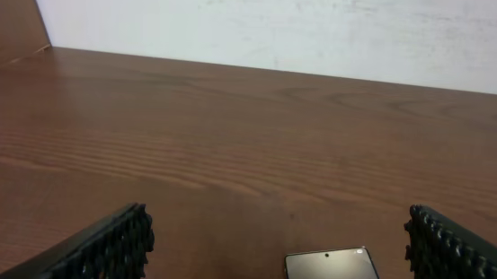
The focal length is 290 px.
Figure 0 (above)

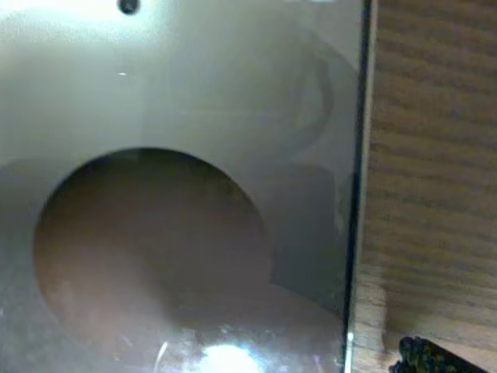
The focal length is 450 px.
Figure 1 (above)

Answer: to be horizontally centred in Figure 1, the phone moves right.
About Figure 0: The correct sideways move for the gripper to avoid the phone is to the left.
